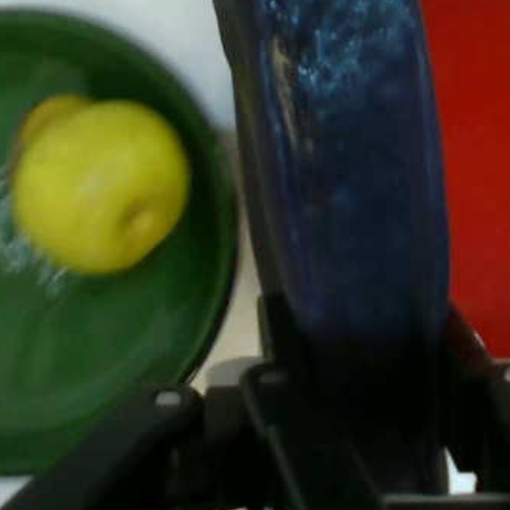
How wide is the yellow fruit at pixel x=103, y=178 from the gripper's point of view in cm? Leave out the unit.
7.1
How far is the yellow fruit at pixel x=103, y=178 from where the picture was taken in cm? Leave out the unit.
39.1
